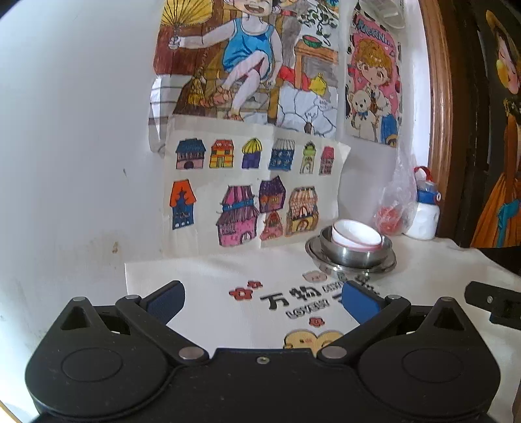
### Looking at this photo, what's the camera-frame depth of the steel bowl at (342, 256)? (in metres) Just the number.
0.362

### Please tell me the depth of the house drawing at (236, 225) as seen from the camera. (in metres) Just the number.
0.436

